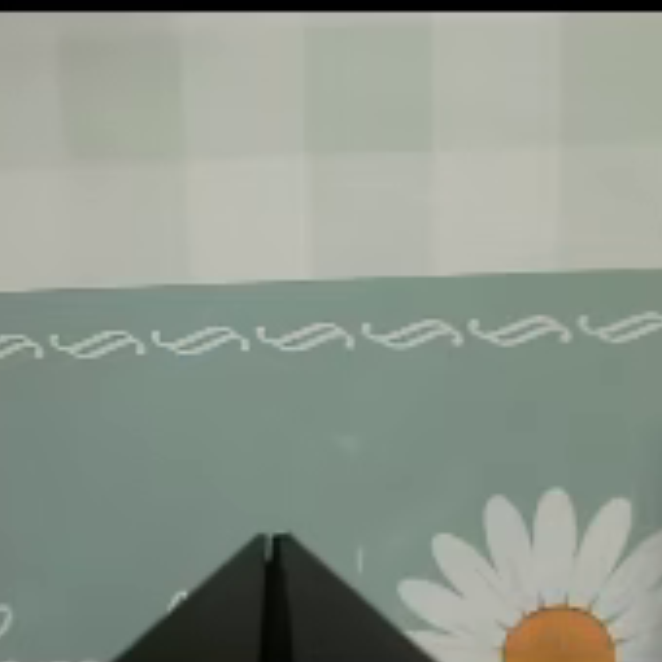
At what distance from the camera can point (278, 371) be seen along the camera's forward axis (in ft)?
1.021

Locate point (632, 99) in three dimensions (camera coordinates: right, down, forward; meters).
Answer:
(0.098, -0.075, 0.305)

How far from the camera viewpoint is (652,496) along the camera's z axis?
319 mm

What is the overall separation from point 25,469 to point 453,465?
0.153 meters

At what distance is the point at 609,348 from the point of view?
1.028 ft

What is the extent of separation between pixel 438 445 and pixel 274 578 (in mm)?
153

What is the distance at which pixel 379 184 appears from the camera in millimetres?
306

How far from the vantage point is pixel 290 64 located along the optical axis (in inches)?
11.89

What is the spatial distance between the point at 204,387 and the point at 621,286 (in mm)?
146

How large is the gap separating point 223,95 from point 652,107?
0.140 metres

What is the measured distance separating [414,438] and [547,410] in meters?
0.046

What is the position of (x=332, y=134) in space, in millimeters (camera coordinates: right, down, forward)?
(0, -66, 305)

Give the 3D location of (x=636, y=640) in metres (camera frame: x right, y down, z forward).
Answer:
(0.109, 0.111, 0.324)

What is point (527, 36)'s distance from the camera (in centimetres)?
30.4

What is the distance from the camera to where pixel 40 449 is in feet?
1.026

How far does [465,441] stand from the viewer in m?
0.315

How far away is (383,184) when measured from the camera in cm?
30.7

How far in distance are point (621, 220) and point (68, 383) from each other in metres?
0.197
